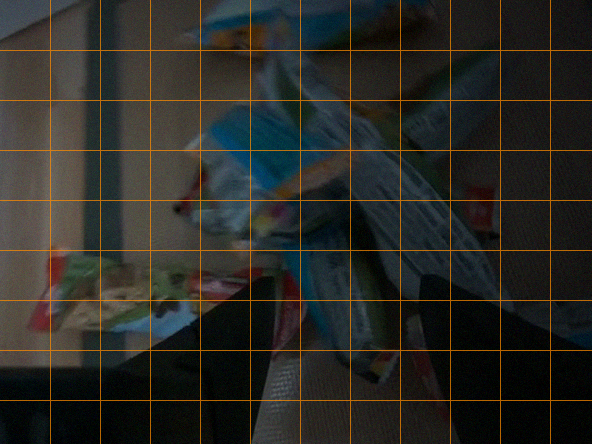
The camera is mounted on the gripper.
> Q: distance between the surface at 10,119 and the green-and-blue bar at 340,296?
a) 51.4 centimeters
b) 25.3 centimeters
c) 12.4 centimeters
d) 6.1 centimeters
b
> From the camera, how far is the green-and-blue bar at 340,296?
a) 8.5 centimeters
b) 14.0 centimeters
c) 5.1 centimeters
b
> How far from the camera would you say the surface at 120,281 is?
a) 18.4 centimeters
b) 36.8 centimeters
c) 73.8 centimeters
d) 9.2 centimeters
a
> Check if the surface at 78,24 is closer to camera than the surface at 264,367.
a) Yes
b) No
b
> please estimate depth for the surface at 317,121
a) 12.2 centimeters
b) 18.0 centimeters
a
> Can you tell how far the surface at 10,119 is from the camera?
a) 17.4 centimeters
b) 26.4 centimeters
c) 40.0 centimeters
b
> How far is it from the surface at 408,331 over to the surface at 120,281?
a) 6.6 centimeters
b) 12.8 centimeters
b
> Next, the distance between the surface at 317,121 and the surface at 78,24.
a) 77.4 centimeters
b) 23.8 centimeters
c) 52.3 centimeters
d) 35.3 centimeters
b
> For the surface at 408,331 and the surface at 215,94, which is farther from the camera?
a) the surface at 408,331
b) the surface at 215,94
b
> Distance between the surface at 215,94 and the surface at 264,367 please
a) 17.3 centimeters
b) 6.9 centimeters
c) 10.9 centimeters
a
